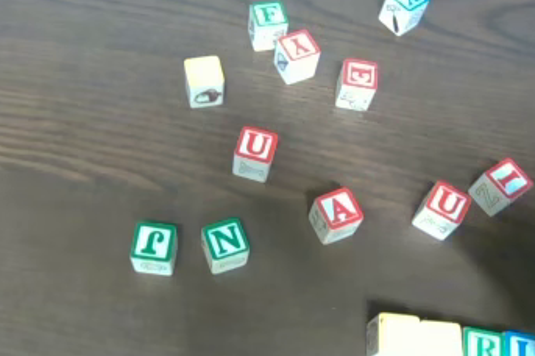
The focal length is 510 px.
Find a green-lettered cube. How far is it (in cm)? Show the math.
Position in the image: (156, 238)
Edge pixels: (151, 272), (157, 224)
Apparent size = sqrt((157 - 151)**2 + (272 - 224)**2) = 48 px
True size ~ 3.6 cm
Depth = focal length * true size / apparent size = 510 * 3.6 / 48 = 38.2 cm
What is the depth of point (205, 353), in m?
0.376
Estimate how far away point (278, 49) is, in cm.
45.4
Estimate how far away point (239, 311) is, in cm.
38.9
